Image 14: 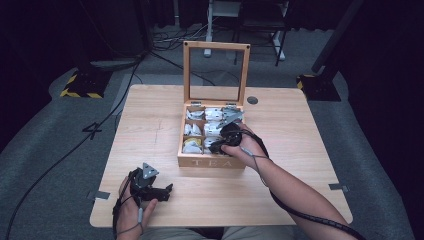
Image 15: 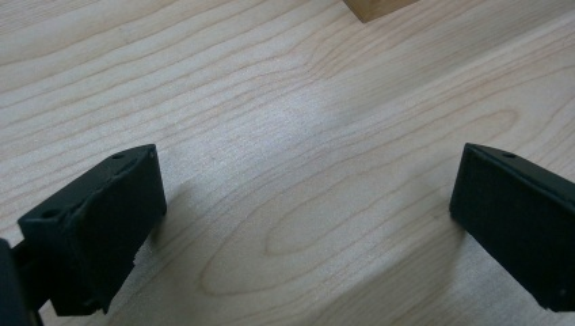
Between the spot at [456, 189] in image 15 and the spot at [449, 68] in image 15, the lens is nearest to the spot at [456, 189] in image 15.
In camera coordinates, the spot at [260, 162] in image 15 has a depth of 4 in.
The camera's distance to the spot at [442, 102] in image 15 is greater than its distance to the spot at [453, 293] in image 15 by 1 in.
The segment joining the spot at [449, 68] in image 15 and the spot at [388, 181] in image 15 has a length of 2 in.
